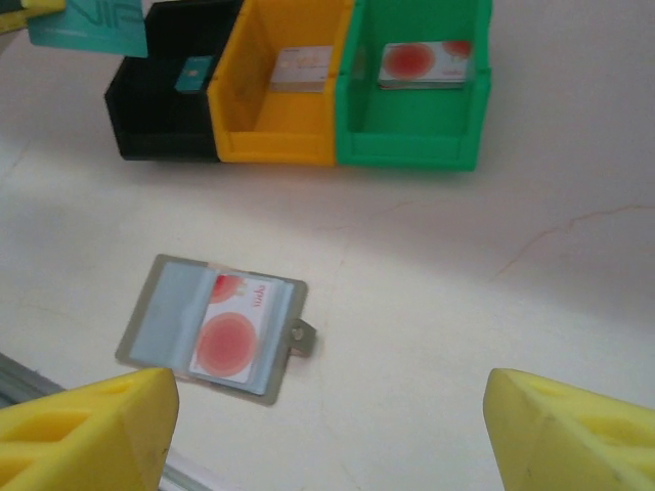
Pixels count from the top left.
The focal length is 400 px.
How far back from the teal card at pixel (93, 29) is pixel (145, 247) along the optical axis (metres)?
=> 0.088
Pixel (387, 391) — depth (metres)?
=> 0.302
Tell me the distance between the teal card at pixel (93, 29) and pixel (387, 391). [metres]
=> 0.369
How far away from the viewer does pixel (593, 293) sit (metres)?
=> 0.299
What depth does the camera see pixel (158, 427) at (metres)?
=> 0.086
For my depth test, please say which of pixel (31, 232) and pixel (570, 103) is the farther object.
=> pixel (31, 232)
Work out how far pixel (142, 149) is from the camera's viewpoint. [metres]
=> 0.421
